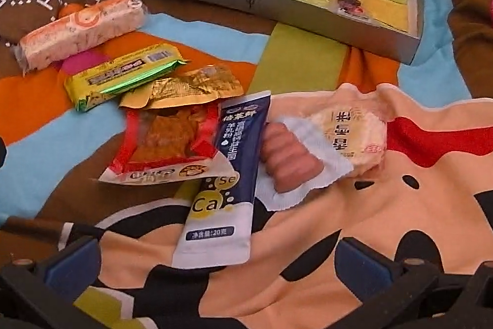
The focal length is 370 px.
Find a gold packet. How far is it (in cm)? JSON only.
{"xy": [184, 91], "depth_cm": 30.4}
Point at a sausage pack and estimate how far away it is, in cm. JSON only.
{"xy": [288, 162], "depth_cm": 24.1}
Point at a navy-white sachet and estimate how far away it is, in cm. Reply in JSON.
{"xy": [229, 179], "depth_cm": 22.1}
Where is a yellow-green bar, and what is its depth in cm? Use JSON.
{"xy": [123, 76], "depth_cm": 29.2}
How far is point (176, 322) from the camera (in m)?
0.162
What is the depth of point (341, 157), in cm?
23.9
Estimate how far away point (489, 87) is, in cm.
27.5
